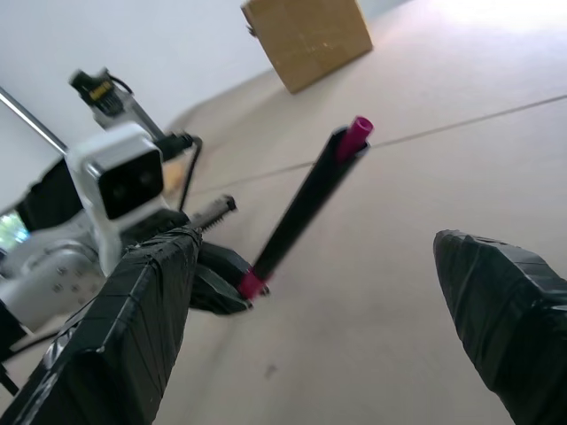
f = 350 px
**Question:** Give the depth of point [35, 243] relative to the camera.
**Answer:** Point [35, 243] sits about 24.8 cm away.

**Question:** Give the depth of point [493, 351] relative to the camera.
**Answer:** Point [493, 351] sits about 7.1 cm away.

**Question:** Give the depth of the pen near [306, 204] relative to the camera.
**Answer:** The pen near [306, 204] sits about 13.3 cm away.

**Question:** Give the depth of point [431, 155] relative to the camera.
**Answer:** Point [431, 155] sits about 26.3 cm away.

